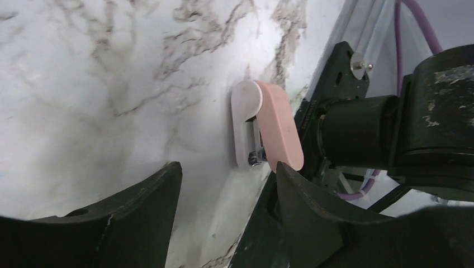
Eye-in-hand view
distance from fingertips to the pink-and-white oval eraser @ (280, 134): 3.9 cm.
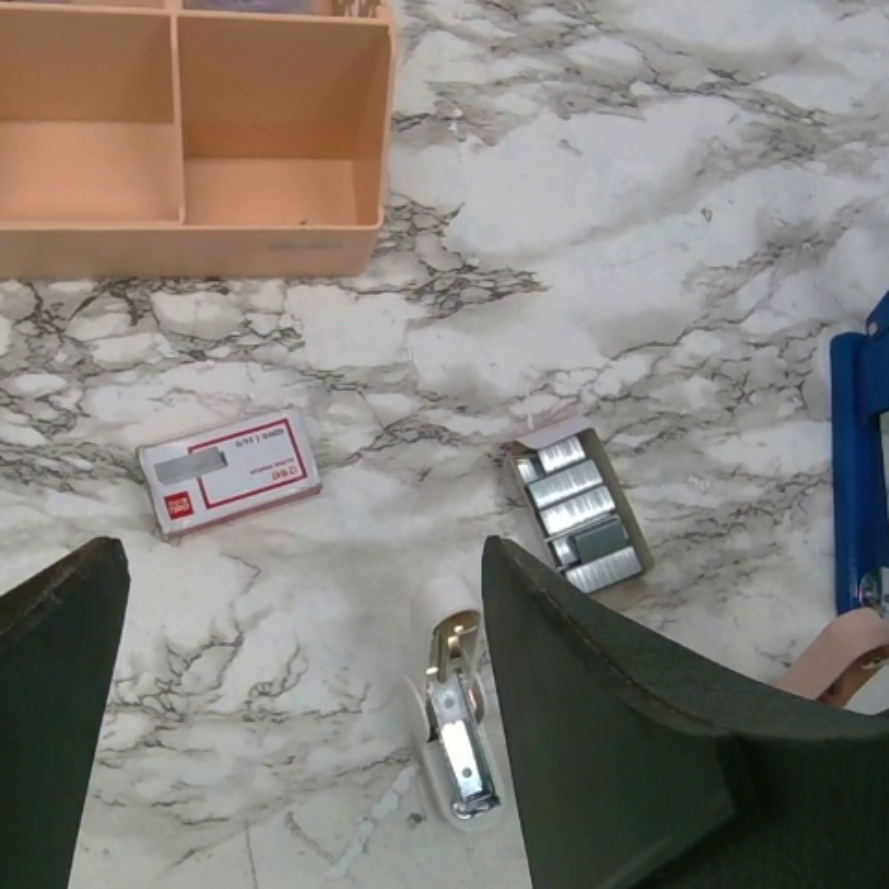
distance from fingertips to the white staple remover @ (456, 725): 18.8 cm.
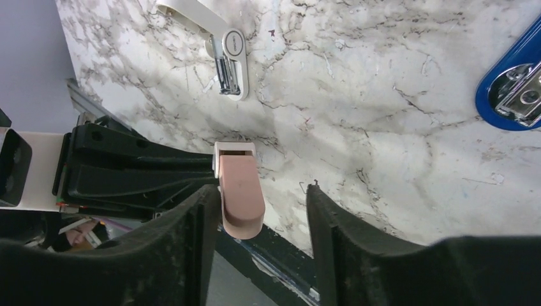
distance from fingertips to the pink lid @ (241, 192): 1.6 cm.
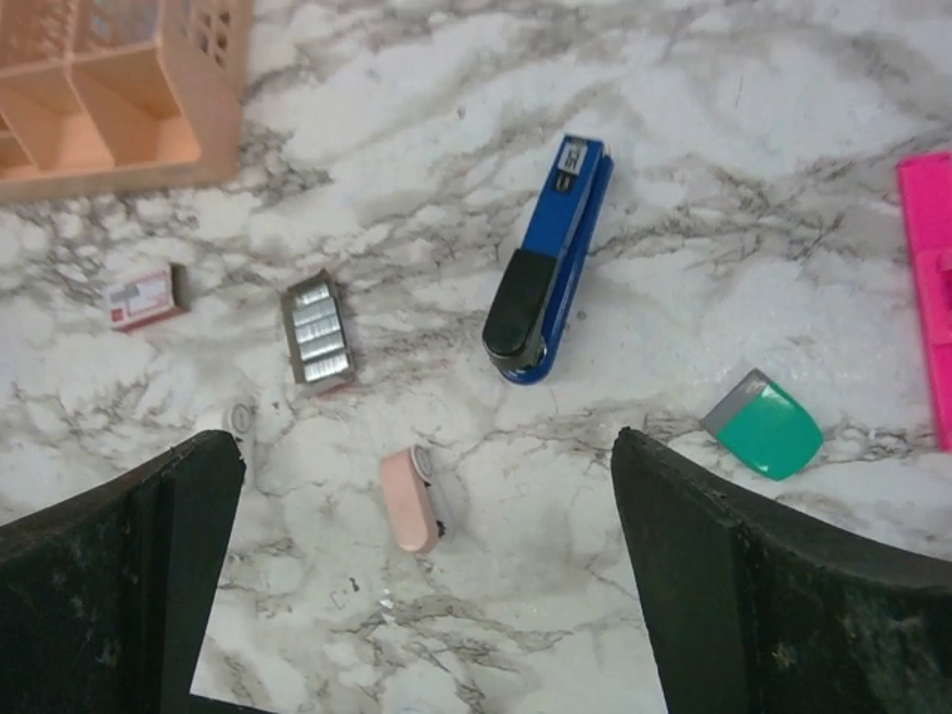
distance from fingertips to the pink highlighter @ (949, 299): 32.0 cm.
